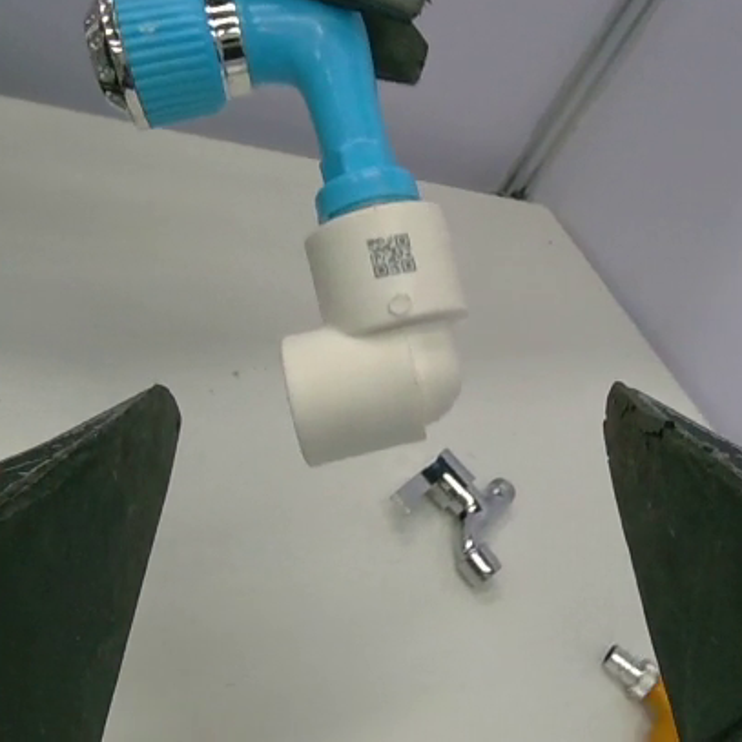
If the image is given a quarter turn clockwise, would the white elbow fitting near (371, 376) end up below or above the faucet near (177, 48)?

below

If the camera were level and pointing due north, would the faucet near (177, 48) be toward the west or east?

west

